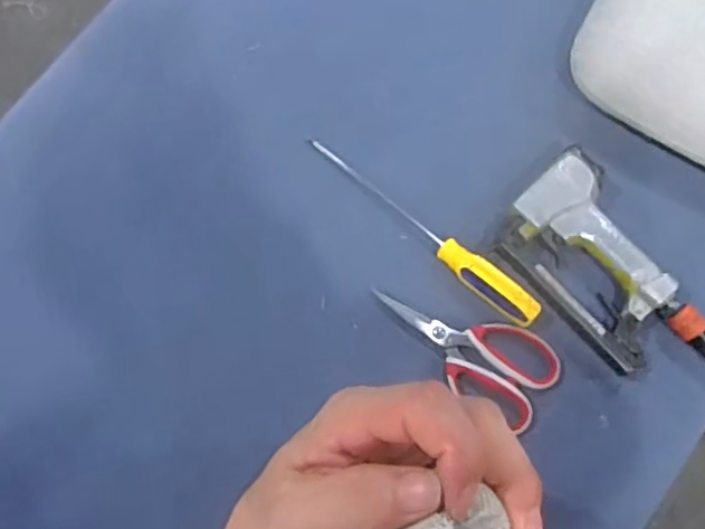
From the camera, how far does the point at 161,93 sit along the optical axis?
2.383 feet

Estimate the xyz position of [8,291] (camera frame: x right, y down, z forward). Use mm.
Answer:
(-339, 26, 662)

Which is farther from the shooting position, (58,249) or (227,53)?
(227,53)

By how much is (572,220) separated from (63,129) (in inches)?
20.67

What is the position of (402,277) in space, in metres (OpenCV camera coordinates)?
(0.050, 0.014, 0.678)

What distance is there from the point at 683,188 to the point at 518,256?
187mm

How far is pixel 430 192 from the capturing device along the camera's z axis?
69.9 centimetres

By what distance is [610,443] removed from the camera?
2.103ft

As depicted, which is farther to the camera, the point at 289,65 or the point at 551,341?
the point at 289,65

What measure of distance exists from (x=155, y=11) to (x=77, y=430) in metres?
0.451

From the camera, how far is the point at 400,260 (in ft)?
2.237

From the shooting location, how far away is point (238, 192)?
70.1 cm

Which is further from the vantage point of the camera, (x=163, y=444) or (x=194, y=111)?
(x=194, y=111)

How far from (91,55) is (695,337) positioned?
26.81 inches

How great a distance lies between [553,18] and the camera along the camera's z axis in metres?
0.743

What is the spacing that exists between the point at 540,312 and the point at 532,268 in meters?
0.043

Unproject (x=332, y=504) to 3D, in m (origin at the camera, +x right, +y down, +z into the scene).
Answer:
(-0.008, 0.095, 0.264)

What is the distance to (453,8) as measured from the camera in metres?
0.757

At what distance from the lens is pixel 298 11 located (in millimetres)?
755

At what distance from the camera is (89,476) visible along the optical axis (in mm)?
632

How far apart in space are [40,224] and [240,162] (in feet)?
0.686
